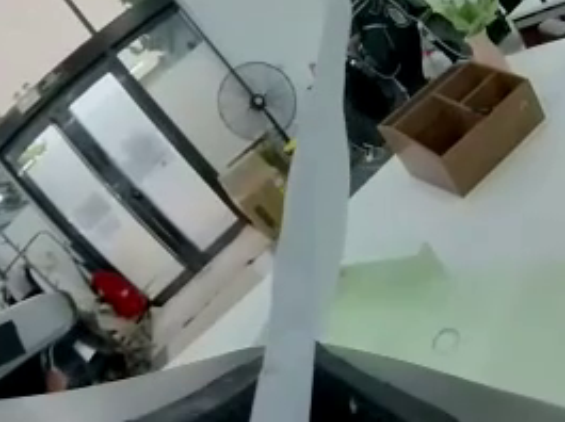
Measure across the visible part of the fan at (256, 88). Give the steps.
Actual size ≈ 74.2 cm
Edge pixels: (256, 62), (256, 137)
Size in the image = 137 - 62 = 75 px
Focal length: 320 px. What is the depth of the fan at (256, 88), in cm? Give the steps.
Depth = focal length · actual size / size in the image = 320 · 74.2 / 75 = 316.6 cm
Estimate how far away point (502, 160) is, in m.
0.415
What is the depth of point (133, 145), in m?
3.172
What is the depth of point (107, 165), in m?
3.099
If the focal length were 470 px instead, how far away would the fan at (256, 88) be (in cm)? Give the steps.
Depth = focal length · actual size / size in the image = 470 · 74.2 / 75 = 465.0 cm
